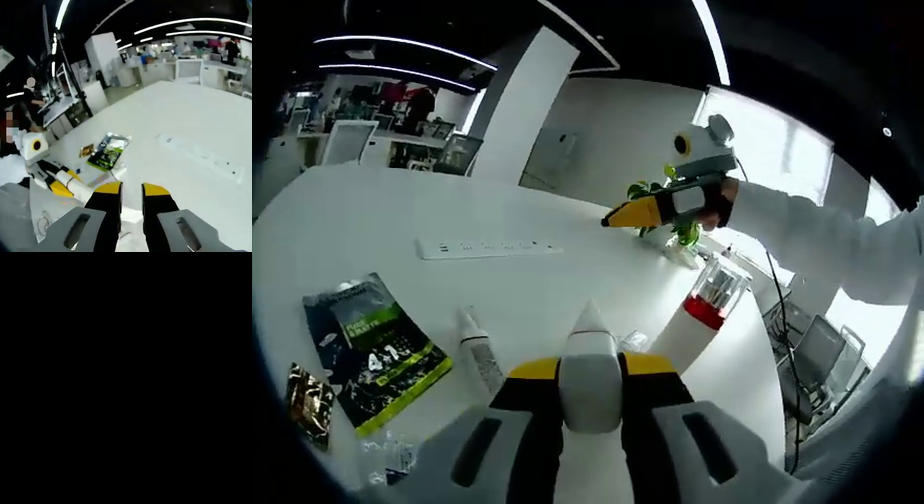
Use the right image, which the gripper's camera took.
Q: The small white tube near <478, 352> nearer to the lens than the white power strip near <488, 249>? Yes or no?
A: yes
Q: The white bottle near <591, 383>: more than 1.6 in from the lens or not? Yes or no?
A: yes
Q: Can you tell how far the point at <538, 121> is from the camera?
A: Roughly 2.502 m.
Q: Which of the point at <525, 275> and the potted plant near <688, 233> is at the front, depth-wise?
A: Pretty sure it's the point at <525, 275>.
